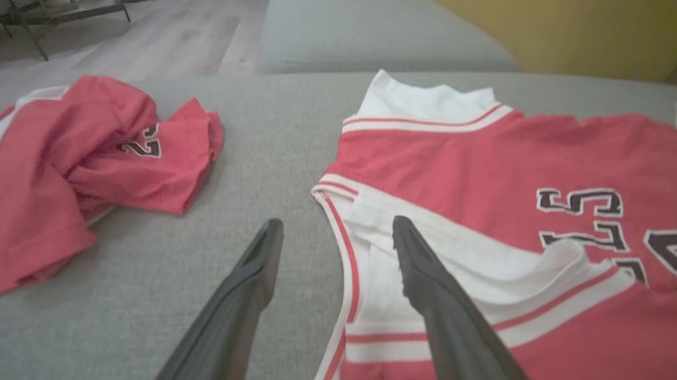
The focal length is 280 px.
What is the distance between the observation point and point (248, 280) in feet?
0.243

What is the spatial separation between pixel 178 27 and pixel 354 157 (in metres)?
2.139

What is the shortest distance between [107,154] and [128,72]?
4.731 ft

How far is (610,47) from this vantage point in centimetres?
51.6

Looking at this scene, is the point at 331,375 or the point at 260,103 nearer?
the point at 331,375

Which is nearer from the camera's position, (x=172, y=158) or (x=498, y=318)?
(x=498, y=318)

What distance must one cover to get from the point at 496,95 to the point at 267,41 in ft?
1.546

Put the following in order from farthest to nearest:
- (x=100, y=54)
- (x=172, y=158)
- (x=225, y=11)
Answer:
(x=225, y=11) > (x=100, y=54) > (x=172, y=158)

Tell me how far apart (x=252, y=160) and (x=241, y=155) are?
1.1 centimetres

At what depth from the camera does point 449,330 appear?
6.3 centimetres

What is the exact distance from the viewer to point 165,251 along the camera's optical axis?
0.166 m

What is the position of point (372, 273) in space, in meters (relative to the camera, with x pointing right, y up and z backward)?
(0.020, -0.047, -0.156)

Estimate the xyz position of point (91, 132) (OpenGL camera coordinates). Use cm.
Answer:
(-15.3, 3.6, -16.8)

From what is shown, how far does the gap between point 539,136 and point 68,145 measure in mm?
349

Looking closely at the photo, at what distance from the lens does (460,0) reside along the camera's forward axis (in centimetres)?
85.7

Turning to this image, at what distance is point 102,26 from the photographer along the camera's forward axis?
5.808ft

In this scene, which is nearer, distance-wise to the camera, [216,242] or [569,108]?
[216,242]

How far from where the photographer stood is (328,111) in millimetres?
286

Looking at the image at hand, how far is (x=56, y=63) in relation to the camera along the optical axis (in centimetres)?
131.7

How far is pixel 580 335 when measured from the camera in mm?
133

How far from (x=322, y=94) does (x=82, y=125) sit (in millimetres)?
216

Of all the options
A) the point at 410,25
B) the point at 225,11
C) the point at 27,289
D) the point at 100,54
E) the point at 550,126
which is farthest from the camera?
the point at 225,11

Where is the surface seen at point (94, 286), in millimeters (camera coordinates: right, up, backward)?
(-138, -55, -149)
